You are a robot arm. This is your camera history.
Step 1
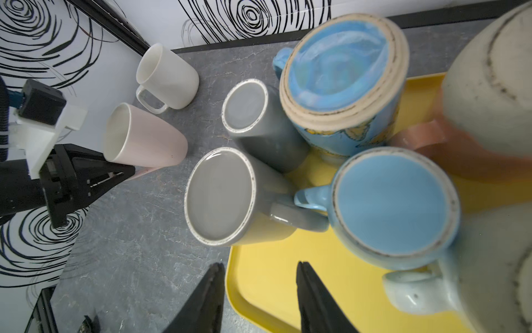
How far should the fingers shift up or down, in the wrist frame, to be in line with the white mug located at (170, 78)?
Up 6.7 centimetres.
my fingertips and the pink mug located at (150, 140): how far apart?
Approx. 25.8 centimetres.
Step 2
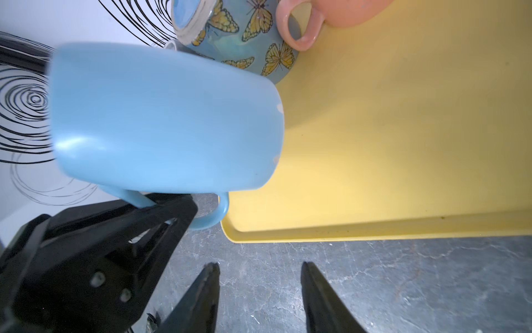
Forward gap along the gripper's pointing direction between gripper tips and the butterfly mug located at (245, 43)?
Approx. 14.2 centimetres.
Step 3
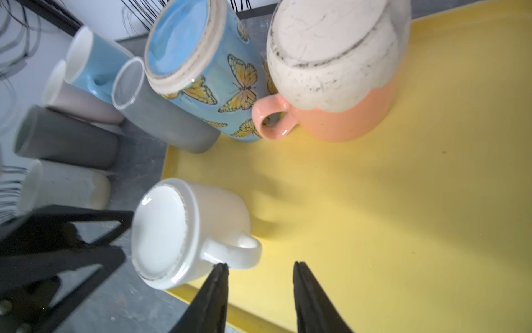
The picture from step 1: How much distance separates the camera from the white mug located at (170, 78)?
Approx. 34.8 centimetres.
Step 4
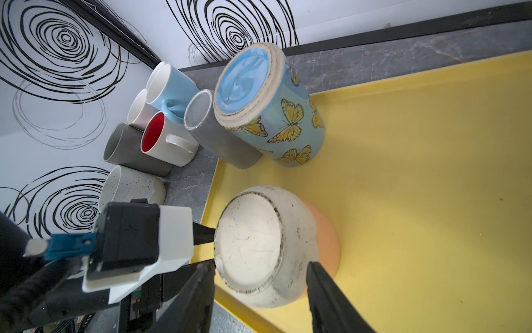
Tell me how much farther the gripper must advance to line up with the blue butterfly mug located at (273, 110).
Approx. 9.8 centimetres.
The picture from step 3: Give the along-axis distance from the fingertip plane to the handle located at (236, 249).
Approx. 3.7 centimetres.
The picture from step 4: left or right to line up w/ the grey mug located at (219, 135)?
Left.
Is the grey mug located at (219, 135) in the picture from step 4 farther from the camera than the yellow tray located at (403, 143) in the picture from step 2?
Yep.
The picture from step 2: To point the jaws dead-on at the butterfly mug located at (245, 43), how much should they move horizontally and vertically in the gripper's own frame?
Left 1.1 centimetres, up 10.5 centimetres.
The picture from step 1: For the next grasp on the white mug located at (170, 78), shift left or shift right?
Left.
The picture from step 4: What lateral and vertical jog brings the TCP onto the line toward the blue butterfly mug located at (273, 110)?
Right 1.4 centimetres, up 5.6 centimetres.
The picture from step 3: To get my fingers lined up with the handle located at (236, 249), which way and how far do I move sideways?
Left 1.6 centimetres.
